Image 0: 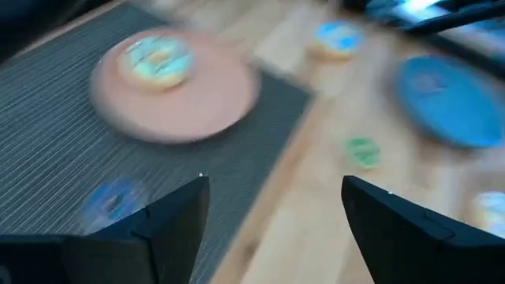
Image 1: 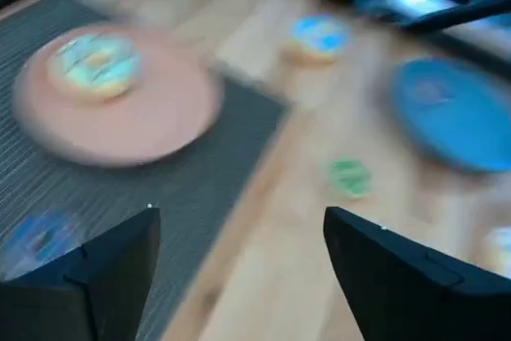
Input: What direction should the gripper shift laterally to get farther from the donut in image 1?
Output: Right
